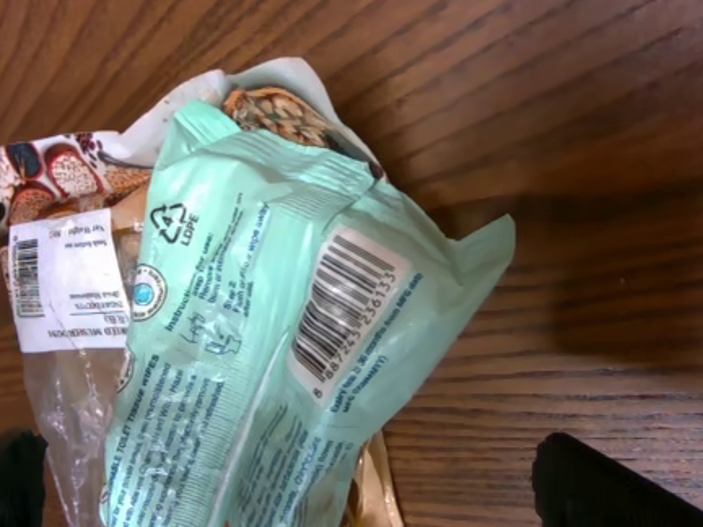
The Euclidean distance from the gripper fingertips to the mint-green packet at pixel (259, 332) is 2.7 cm.
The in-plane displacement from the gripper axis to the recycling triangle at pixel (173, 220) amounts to 2.9 cm to the left and 3.1 cm up.
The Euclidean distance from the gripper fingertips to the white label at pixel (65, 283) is 9.2 cm.
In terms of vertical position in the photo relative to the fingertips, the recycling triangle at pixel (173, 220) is further up.
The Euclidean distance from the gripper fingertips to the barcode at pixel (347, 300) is 3.0 cm.
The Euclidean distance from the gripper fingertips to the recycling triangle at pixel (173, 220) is 5.8 cm.
